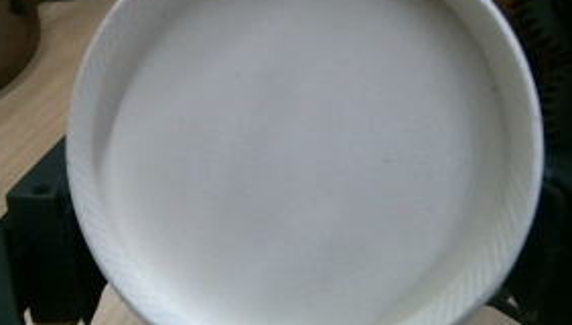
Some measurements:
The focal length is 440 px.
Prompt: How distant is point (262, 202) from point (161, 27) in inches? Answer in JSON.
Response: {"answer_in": 1.4}

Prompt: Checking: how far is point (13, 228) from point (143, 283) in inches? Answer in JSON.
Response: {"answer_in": 1.0}

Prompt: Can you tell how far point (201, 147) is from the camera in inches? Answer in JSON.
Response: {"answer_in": 2.9}

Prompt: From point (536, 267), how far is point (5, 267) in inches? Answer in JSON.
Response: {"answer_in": 3.3}

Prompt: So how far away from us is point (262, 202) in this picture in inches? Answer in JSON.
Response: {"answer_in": 2.9}

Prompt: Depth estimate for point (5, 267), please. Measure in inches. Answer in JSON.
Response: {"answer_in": 2.4}

